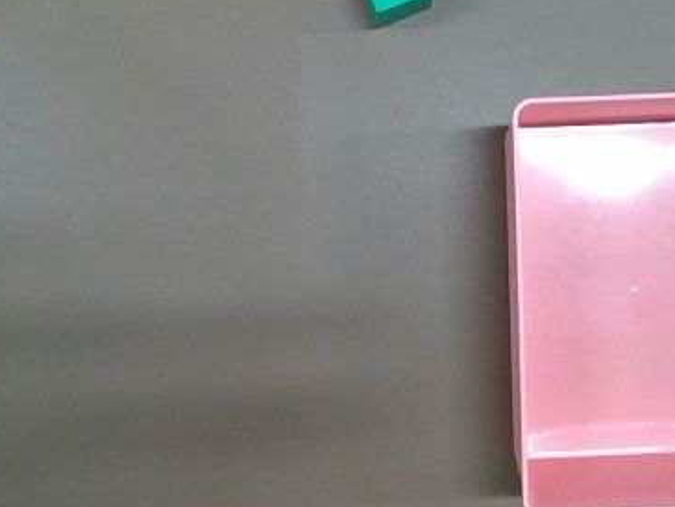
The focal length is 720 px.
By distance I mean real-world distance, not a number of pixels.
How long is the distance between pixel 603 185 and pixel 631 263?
73 millimetres

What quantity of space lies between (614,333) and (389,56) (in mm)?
314

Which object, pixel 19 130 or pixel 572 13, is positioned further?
pixel 19 130

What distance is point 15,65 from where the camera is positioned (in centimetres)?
65.1

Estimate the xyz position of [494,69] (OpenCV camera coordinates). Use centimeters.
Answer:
(13.6, -15.9, 61.3)

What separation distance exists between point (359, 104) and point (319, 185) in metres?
0.079

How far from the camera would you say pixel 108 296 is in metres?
0.658

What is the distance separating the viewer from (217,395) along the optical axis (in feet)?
2.152

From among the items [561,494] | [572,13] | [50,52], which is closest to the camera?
[561,494]

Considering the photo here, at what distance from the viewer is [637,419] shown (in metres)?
0.621

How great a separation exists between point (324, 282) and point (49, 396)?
0.902 feet

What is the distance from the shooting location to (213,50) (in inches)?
24.97

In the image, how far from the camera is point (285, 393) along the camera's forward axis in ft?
2.133

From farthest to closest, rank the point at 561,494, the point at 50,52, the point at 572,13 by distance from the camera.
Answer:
the point at 50,52 > the point at 572,13 > the point at 561,494

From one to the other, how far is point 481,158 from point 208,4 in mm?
270

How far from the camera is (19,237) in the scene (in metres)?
0.662

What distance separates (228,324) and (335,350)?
99mm

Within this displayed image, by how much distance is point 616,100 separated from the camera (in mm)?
511

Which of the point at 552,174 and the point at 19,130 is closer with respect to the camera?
the point at 552,174

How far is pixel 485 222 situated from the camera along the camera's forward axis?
623mm

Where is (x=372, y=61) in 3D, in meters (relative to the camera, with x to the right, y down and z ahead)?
(0.031, -0.165, 0.623)

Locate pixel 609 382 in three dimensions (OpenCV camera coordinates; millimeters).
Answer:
(244, 115, 621)

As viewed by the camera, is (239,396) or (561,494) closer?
(561,494)
